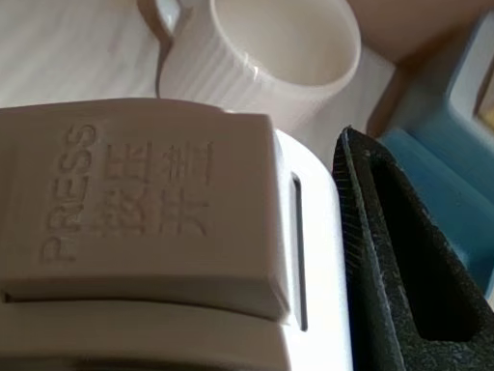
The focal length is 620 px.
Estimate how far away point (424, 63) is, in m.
0.499
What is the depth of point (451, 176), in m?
0.402
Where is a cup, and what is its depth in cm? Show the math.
Location: (254, 2)
Endpoints: (157, 8), (358, 62)
Span in pixels = √((358 − 157)² + (62 − 8)²) = 208 px
Physical span ≈ 13.1 cm
Distance = focal length × physical span ÷ span in pixels = 620 × 13.1 ÷ 208 = 39.0 cm
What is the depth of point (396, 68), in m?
0.508
